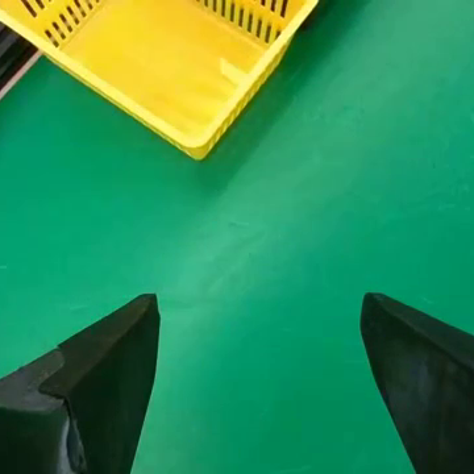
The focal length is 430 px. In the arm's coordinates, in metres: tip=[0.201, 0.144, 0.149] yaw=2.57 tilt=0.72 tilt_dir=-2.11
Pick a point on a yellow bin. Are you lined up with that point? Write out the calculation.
Yellow bin: pixel (178, 58)
Going straight down, the gripper lands at: (248, 363)
Gap right in the picture ≈ -0.039 m
Gap up in the picture ≈ 0.183 m
Picture right, in the arm's axes = (cos(yaw), sin(yaw)) = (cos(2.57), sin(2.57)) = (-0.841, 0.541)
Picture up, in the arm's axes = (-sin(yaw), cos(yaw)) = (-0.541, -0.841)
Move = gap right × picture right + gap up × picture up = -0.039 × (-0.841, 0.541) + 0.183 × (-0.541, -0.841) = (-0.066, -0.175) m
Target = tip + move = (0.201, 0.144) + (-0.066, -0.175) = (0.135, -0.031) m
Length of the move = √((-0.066)² + (-0.175)²) = 0.187 m
Lined up (within 0.02 m)? 0.187 ≥ 0.02, so no
